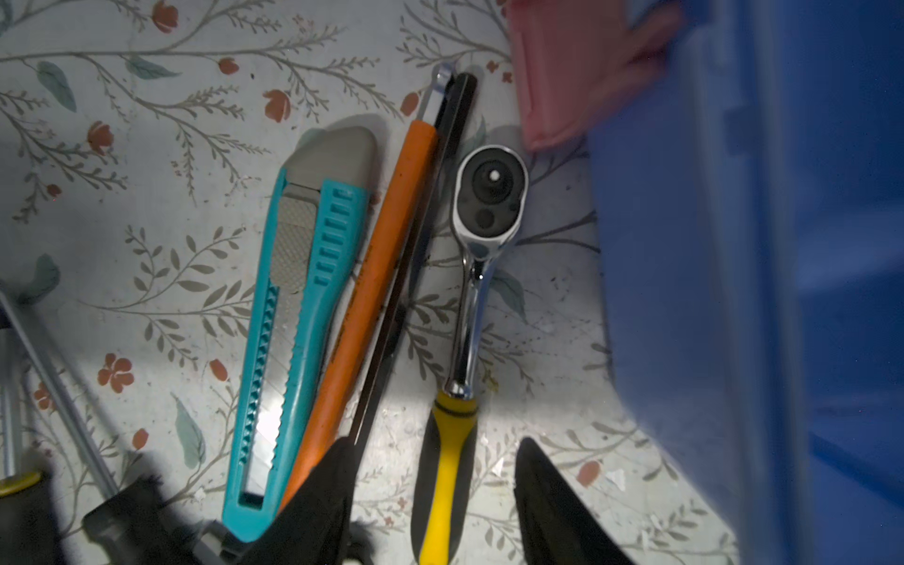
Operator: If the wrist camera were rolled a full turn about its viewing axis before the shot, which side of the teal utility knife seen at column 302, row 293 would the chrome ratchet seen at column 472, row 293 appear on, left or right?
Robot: right
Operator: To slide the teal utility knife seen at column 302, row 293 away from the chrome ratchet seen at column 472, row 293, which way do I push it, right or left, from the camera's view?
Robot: left
